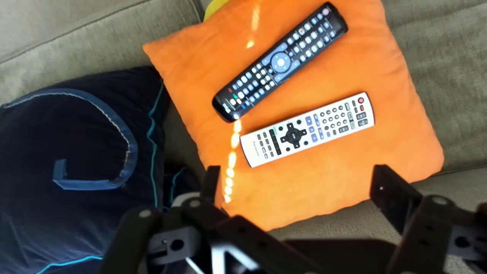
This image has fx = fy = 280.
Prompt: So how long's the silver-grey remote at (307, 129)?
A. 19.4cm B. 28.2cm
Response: A.

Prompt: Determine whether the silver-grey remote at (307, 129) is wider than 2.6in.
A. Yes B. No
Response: B.

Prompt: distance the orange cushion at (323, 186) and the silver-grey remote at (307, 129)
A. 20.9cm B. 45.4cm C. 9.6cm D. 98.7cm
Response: C.

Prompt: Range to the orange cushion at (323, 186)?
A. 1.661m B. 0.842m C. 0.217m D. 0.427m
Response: D.

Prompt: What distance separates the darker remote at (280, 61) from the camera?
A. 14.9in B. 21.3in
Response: A.

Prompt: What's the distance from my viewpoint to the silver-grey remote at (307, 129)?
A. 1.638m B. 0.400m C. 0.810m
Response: B.

